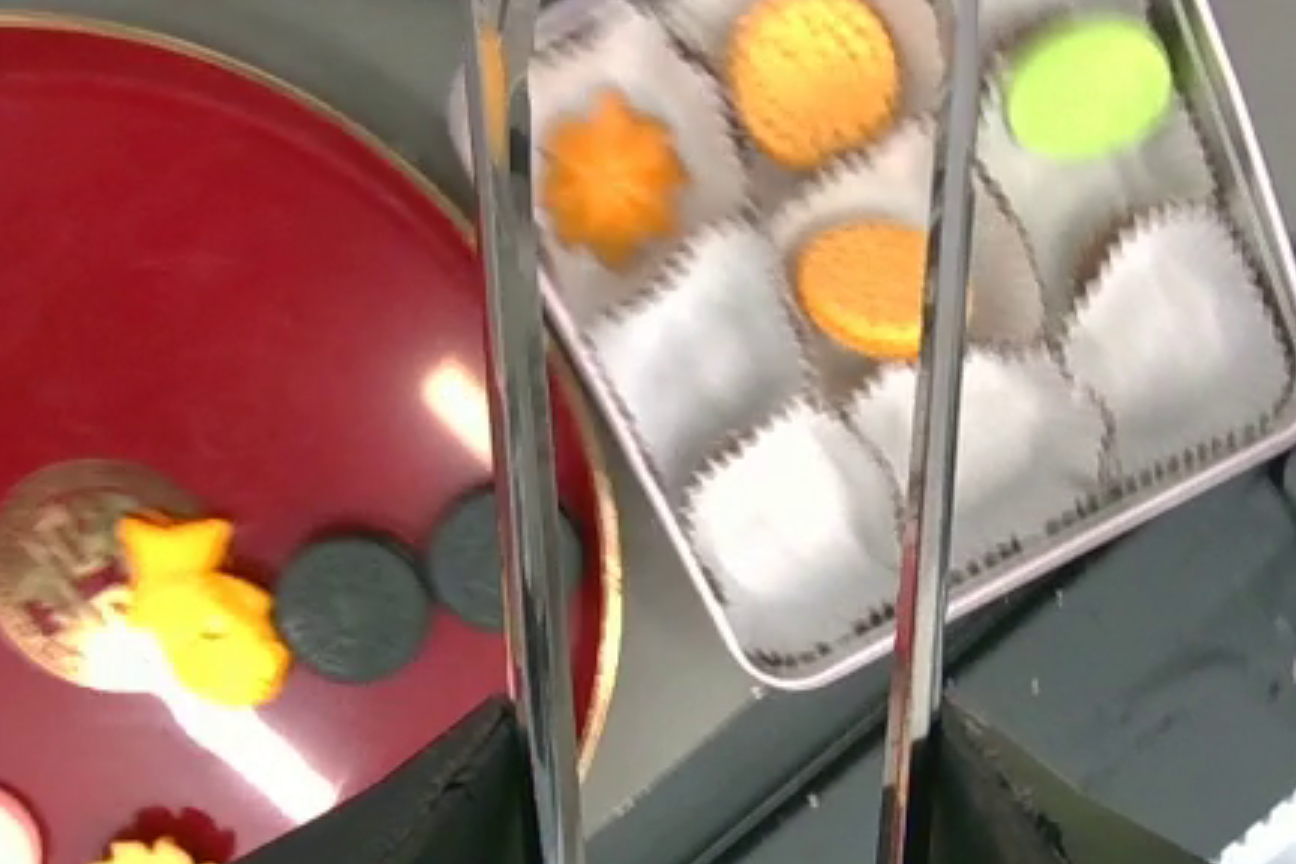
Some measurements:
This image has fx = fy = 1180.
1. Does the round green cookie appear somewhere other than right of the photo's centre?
no
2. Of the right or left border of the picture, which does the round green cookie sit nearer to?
right
